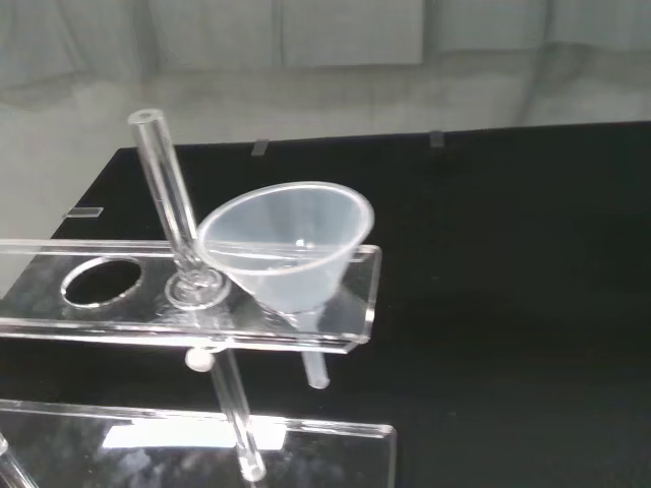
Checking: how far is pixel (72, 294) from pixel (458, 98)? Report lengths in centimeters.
92.9 cm.
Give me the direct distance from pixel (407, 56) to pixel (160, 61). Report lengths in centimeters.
42.8 cm.
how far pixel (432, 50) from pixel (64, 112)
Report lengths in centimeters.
67.0 cm.
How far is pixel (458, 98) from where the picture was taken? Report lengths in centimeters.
114.6 cm.
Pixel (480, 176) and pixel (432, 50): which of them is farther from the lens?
Pixel (432, 50).
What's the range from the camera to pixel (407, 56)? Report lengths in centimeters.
107.0 cm.
